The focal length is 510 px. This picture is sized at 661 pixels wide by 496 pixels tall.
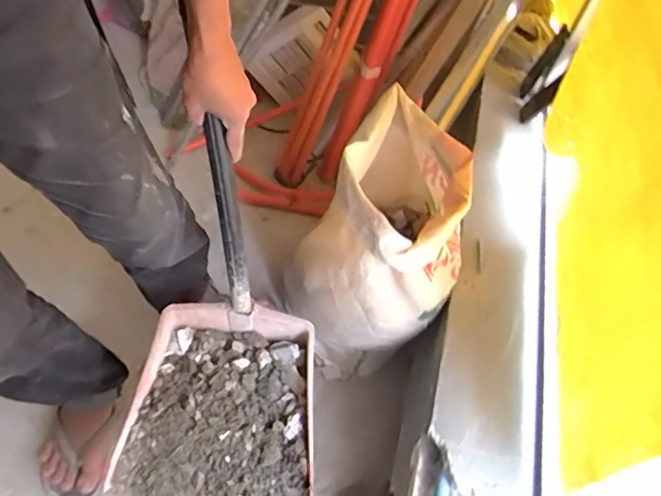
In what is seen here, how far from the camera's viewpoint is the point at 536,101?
1.116m

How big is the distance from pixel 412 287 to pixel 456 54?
0.667 meters

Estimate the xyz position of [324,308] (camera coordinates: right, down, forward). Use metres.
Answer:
(-0.009, 0.099, 0.823)

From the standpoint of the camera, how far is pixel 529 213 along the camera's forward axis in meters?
0.991

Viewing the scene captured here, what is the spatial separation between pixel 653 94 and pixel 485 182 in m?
0.424

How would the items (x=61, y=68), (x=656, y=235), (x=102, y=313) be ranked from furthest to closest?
(x=102, y=313)
(x=656, y=235)
(x=61, y=68)

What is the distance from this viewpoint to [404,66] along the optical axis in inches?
46.18

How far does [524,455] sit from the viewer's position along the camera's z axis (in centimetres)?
69.9

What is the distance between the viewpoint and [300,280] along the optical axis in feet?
2.860

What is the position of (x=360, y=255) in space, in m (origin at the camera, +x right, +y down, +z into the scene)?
(0.040, 0.009, 0.659)

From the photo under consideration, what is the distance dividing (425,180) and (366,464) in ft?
1.709

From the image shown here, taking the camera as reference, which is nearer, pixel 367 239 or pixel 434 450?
pixel 367 239

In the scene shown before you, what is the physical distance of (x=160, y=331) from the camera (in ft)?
2.446

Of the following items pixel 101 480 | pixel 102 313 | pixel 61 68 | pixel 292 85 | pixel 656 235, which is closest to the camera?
pixel 61 68

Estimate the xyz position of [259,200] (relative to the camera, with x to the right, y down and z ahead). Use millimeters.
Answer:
(-174, -116, 1234)

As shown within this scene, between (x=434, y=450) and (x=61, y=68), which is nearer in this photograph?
(x=61, y=68)

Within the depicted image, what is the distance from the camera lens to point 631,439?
517 mm

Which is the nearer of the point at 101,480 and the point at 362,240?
the point at 362,240

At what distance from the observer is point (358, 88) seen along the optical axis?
1.162 metres

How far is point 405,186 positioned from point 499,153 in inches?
12.16

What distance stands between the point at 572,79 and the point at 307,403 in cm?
78.6

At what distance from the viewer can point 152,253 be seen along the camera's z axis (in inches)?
25.86

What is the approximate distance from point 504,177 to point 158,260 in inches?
29.07
